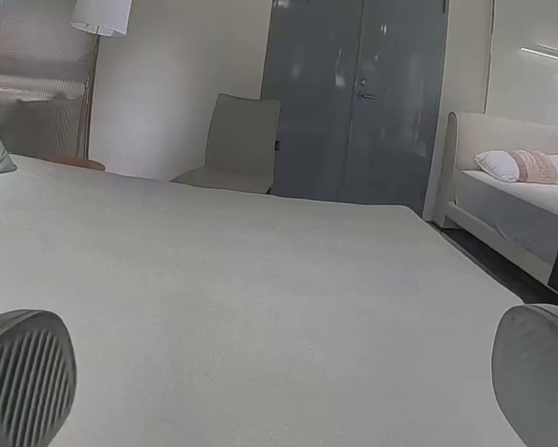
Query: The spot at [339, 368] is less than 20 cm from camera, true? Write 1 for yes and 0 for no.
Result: 0
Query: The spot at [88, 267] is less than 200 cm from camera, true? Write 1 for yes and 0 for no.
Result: 1
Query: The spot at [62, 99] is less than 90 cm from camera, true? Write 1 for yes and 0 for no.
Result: 0
